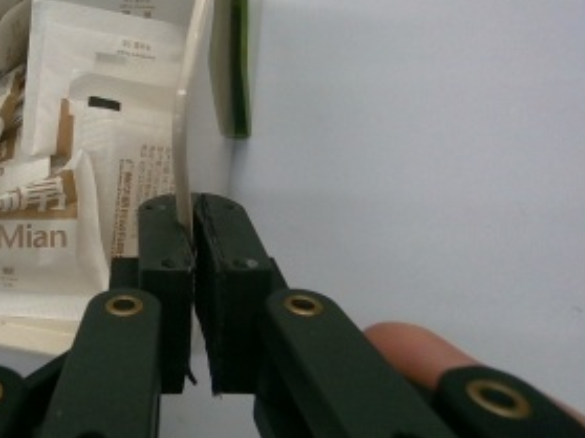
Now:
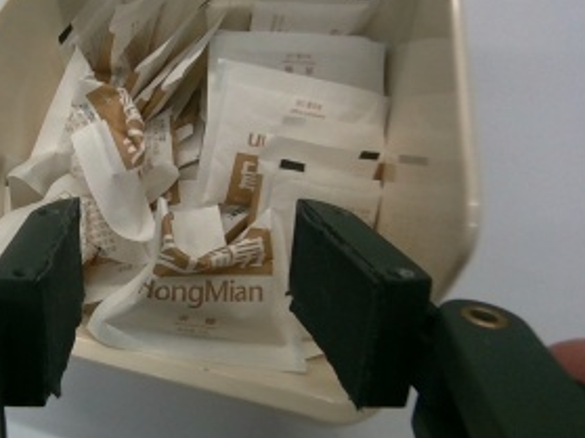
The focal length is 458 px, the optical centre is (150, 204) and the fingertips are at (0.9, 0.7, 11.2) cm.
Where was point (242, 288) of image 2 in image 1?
[42, 233]
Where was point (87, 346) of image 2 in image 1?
out of view
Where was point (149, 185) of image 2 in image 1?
out of view
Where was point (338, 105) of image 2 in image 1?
[168, 46]
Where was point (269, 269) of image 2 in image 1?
[73, 212]
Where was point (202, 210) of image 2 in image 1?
[33, 163]
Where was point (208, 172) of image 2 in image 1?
[35, 122]
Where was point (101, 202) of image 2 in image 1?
out of view
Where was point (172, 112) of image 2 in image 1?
[19, 69]
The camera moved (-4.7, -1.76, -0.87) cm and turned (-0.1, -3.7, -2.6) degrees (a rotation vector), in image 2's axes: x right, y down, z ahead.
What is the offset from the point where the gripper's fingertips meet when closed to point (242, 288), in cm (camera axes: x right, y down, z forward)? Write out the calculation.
In image 1: (42, 233)
Lens distortion: small
With the camera's turn undone = (42, 233) rotated by (0.1, 3.7, 2.6) degrees = (72, 228)
Shift in x = 72 - 242 = -170 px
Pixels from centre = 72 - 150 = -78 px
Depth = (focal length · move right - pixels from centre · move ahead) / shift = (458 · (-4.7) - (-78) · (-0.87)) / (-170) = (-2152.6 - 67.86) / (-170) = -2220.46 / (-170) = 13.1 cm
Right of the camera = (x - centre x) · depth / focal length = (242 - 150) · 13.1 / 458 = 2.6 cm
Down from the camera = (y - centre y) · depth / focal length = (288 - 204) · 13.1 / 458 = 2.4 cm
Offset = (right, down, depth) - fingertips = (2.6, 2.4, 13.1) - (0.9, 0.7, 11.2) = (1.7, 1.7, 1.9) cm
Between the fingers? no
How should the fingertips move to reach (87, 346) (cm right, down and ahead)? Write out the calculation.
In image 1: out of view, so can't triangulate
Estimated depth ≈ 14.0 cm
Right of the camera = (x - centre x) · depth / focal length = (87 - 150) · 14.0 / 458 = -1.9 cm
Down from the camera = (y - centre y) · depth / focal length = (346 - 204) · 14.0 / 458 = 4.3 cm
Offset = (right, down, depth) - fingertips = (-1.9, 4.3, 14.0) - (0.9, 0.7, 11.2) = (-2.8, 3.6, 2.8) cm
Between the fingers? no
